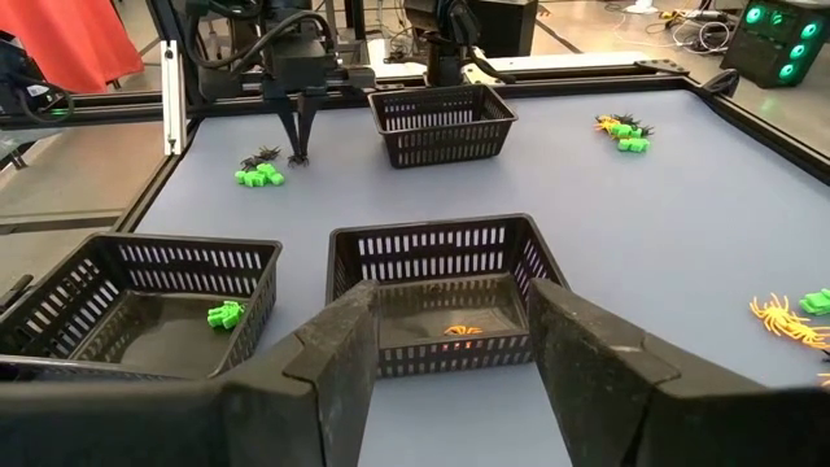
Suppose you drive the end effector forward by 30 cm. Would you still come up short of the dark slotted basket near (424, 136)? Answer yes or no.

Yes

